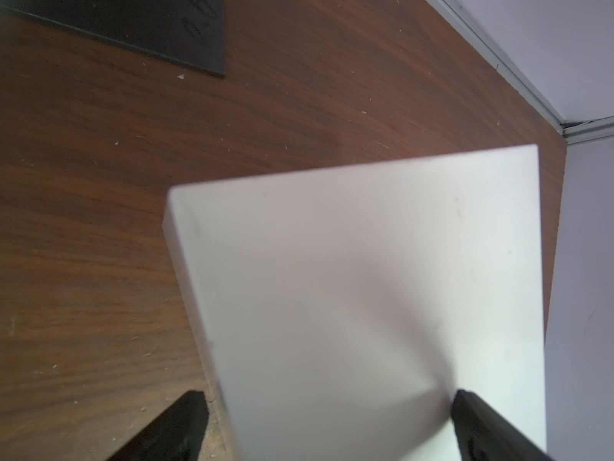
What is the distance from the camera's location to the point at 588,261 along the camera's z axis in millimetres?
488

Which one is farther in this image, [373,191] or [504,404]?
[504,404]

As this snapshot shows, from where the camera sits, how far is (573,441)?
466 mm

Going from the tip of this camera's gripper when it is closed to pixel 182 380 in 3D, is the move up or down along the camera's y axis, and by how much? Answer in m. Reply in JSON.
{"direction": "down", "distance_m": 0.040}

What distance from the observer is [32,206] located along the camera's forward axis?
0.145m

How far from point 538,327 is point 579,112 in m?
0.626

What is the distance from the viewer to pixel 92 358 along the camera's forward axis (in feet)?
0.507

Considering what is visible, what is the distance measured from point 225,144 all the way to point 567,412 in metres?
0.786

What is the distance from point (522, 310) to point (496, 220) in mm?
44

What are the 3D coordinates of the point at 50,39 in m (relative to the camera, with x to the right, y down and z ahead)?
(-0.131, -0.091, 0.149)

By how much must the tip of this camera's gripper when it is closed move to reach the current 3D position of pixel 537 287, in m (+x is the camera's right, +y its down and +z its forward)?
(0.099, -0.031, 0.018)

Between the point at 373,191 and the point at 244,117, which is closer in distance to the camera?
the point at 373,191

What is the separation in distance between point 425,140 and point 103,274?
328 millimetres

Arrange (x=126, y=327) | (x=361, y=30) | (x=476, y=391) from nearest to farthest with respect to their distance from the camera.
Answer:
(x=476, y=391) → (x=126, y=327) → (x=361, y=30)

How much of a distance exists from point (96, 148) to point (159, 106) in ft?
0.138

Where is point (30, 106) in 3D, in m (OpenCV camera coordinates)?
(-0.139, -0.058, 0.145)

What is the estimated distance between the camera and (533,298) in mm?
109

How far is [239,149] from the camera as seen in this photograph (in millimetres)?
196

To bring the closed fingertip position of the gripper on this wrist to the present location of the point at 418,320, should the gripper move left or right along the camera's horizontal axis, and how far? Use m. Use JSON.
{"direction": "right", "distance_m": 0.028}

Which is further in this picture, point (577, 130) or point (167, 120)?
point (577, 130)

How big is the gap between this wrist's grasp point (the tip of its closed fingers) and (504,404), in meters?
0.078

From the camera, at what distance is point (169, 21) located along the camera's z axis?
17.2cm

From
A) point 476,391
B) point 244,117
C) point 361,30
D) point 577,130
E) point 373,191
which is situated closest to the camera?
point 373,191

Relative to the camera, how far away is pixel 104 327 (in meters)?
0.158

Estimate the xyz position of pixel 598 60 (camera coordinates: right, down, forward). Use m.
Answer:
(0.435, -0.238, 0.368)

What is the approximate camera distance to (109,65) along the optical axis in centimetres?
16.0
